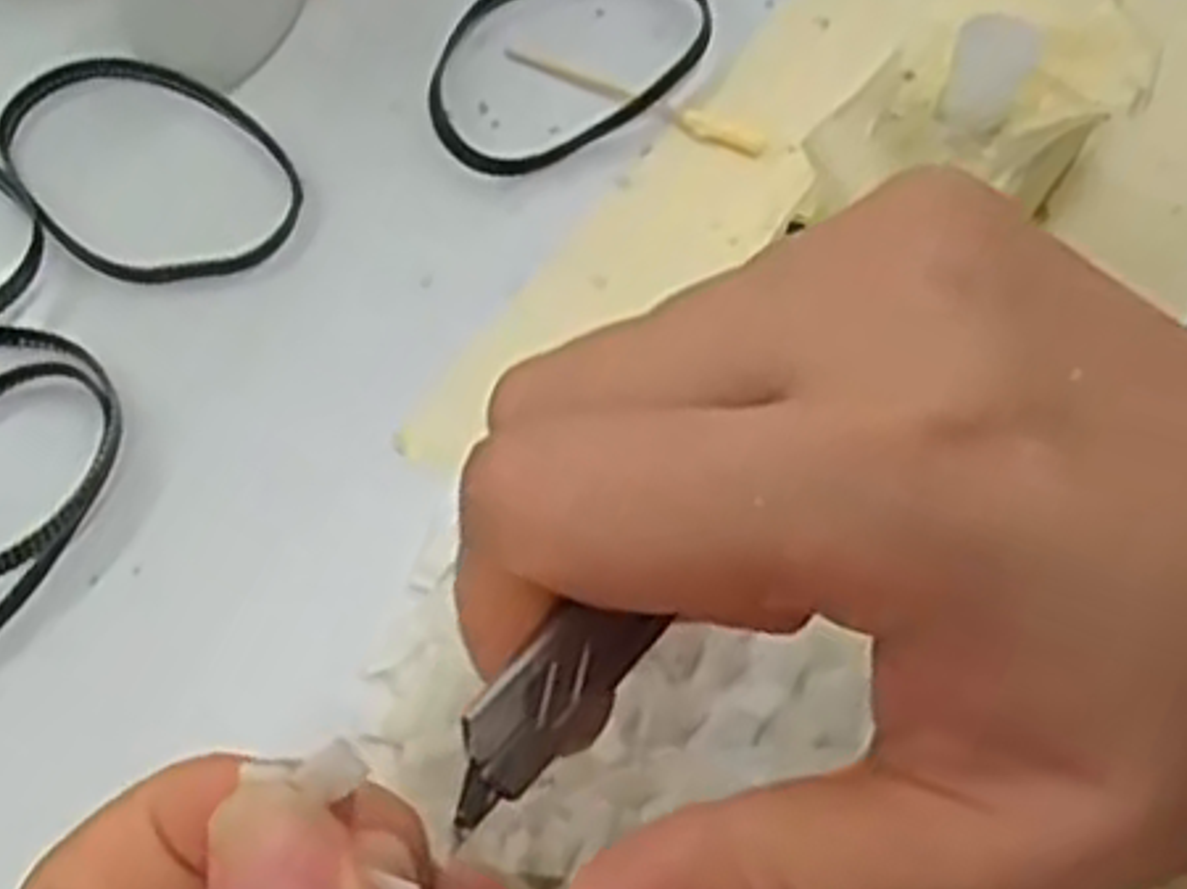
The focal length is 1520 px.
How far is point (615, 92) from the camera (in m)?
0.32
